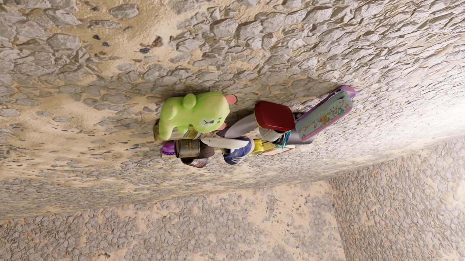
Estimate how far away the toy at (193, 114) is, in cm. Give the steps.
Edges: (160, 115), (237, 101)
Actual span ≈ 20.9 cm
Span in pixels = √((237 − 160)² + (115 − 101)²) = 78 px
Focal length ≈ 330 px
Distance from the camera = focal length × actual span / span in pixels = 330 × 20.9 / 78 = 88.4 cm
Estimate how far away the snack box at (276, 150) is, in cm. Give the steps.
Edges: (262, 144), (295, 148)
Actual span ≈ 15.7 cm
Span in pixels = √((295 − 262)² + (148 − 144)²) = 33 px
Distance from the camera = focal length × actual span / span in pixels = 330 × 15.7 / 33 = 157.0 cm
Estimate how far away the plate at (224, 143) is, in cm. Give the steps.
Edges: (200, 140), (246, 144)
Actual span ≈ 17.2 cm
Span in pixels = √((246 − 200)² + (144 − 140)²) = 46 px
Distance from the camera = focal length × actual span / span in pixels = 330 × 17.2 / 46 = 123.4 cm
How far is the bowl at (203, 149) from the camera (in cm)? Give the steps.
Edges: (188, 157), (214, 148)
Actual span ≈ 10.5 cm
Span in pixels = √((214 − 188)² + (157 − 148)²) = 28 px
Distance from the camera = focal length × actual span / span in pixels = 330 × 10.5 / 28 = 123.8 cm
